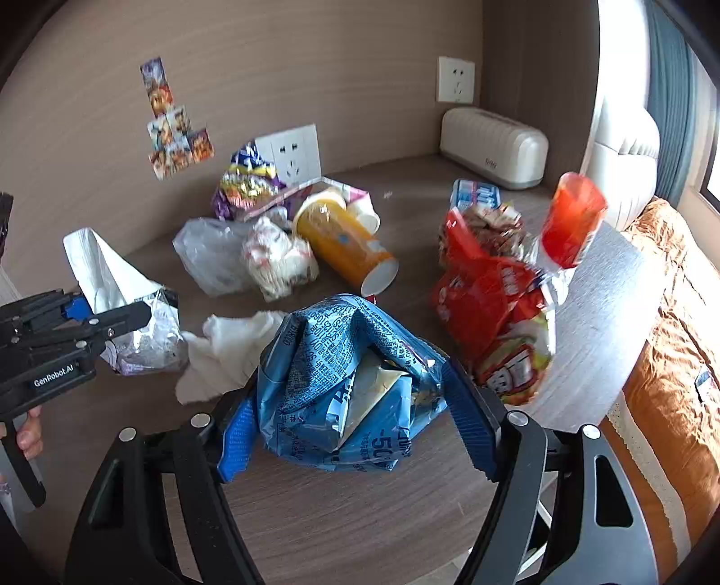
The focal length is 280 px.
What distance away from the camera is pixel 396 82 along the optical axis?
31.6cm

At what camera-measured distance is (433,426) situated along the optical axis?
0.145m

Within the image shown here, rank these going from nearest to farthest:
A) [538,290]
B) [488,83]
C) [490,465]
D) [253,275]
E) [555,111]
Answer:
[490,465]
[538,290]
[253,275]
[555,111]
[488,83]

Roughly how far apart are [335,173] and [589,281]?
1.191 ft

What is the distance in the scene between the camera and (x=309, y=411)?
81mm

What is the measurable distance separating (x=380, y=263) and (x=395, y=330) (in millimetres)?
94

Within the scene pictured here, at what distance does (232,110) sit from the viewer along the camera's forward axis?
25.7 cm

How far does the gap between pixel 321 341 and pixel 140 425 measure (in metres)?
0.180

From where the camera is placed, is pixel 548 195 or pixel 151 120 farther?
pixel 548 195

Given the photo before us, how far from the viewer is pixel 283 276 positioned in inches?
7.81

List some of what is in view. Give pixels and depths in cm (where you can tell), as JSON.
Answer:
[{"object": "red snack bag", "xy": [491, 297], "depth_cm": 13.3}, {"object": "orange tube", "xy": [342, 243], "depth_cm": 20.2}, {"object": "crushed blue foil wrapper", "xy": [342, 378], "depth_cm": 8.7}, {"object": "tabletop", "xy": [405, 509], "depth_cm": 11.3}, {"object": "clear bag", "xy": [212, 257]}]

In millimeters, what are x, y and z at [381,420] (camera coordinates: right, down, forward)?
(7, 40, 82)

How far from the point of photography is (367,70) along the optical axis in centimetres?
28.8

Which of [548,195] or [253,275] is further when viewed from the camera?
[548,195]

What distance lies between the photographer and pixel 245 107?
0.859ft

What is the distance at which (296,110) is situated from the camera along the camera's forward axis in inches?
11.59

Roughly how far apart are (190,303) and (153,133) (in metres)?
0.224

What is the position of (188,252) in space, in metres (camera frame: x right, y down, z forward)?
(-0.150, -0.039, 0.209)
